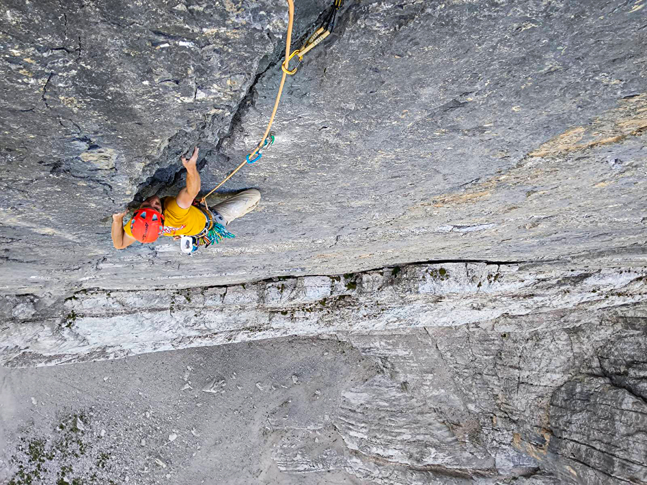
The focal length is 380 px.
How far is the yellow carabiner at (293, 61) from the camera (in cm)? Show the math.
Edge pixels: (299, 51), (281, 69)
Actual size ≈ 14.2 cm
Size in the image = √((299 - 281)² + (69 - 51)²) = 25 px
Distance from the camera = focal length × actual size / size in the image = 380 × 14.2 / 25 = 215.8 cm
